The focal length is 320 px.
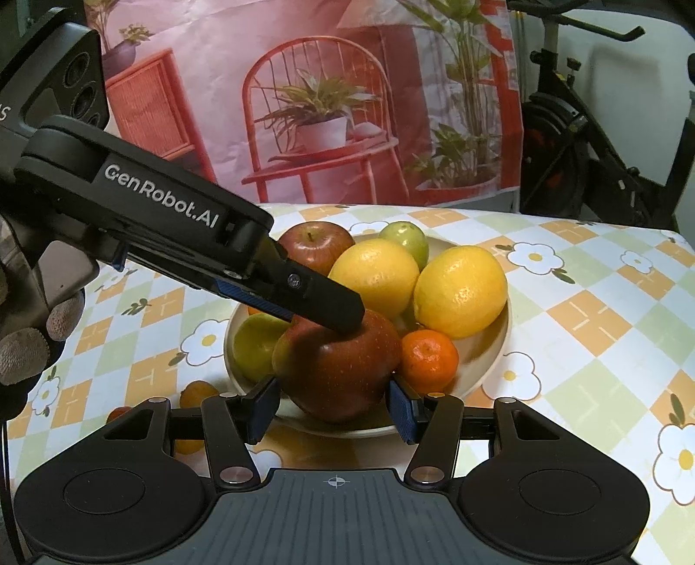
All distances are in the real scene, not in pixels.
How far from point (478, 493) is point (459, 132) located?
42.34 inches

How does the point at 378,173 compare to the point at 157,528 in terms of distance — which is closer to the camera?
the point at 157,528

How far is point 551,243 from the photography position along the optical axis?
10.48 inches

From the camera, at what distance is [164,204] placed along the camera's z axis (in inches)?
2.80

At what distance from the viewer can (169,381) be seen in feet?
0.768

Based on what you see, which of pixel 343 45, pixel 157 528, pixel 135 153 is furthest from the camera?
pixel 343 45

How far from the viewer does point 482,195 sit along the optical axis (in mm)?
1023

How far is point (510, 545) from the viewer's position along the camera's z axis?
0.035 meters

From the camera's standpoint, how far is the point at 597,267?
22.4 centimetres

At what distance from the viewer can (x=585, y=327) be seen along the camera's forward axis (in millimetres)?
180

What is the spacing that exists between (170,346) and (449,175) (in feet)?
3.218

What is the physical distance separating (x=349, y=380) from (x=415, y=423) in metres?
0.034

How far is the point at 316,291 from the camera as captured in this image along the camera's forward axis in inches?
4.83

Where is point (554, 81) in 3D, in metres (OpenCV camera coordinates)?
(0.749, -0.757, 0.703)

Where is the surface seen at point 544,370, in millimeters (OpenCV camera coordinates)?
(131, 41, 167)

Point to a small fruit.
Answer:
(198, 391)

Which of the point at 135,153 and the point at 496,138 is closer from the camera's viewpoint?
the point at 135,153
